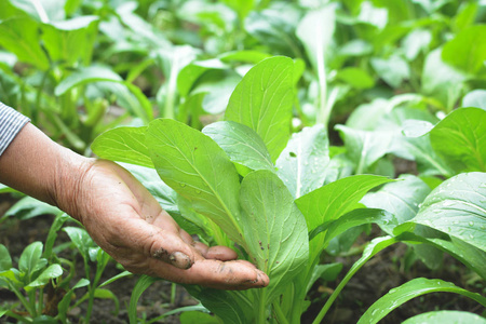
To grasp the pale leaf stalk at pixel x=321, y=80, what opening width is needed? The width of the pale leaf stalk at pixel x=321, y=80 is 1 cm.
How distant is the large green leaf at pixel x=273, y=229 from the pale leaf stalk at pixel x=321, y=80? Taking depth into account, the pale leaf stalk at pixel x=321, y=80 and the large green leaf at pixel x=273, y=229 are 42 cm apart.
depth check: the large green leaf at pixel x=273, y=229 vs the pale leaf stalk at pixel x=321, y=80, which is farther Checking the large green leaf at pixel x=273, y=229 against the pale leaf stalk at pixel x=321, y=80, the farther from the camera turns out to be the pale leaf stalk.
